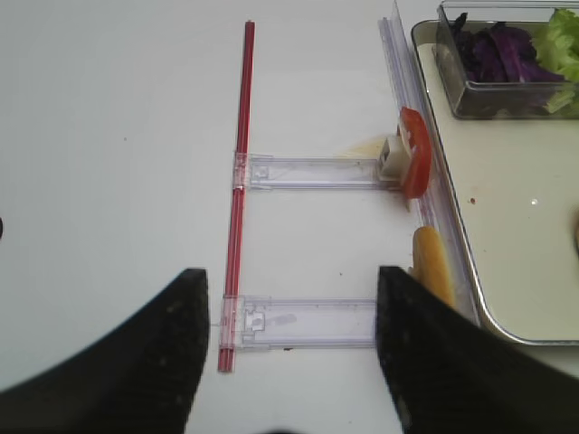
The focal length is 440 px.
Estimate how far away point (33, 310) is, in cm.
33.6
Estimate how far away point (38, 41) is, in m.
0.511
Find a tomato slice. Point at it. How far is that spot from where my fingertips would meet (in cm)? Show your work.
Where the fingertips would meet: at (294, 298), depth: about 12.1 cm
Tomato slice: at (412, 127), depth: about 37.3 cm
Ahead = object depth - fingertip depth = 37.3 - 12.1 = 25.2 cm
Right of the fingertips: about 10.2 cm
Down from the fingertips: about -8.6 cm
Straight-line distance = sqrt(ahead^2 + right^2 + down^2) = sqrt(25.2^2 + 10.2^2 + (-8.6)^2) = 28.5 cm
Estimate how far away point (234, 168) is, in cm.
41.4
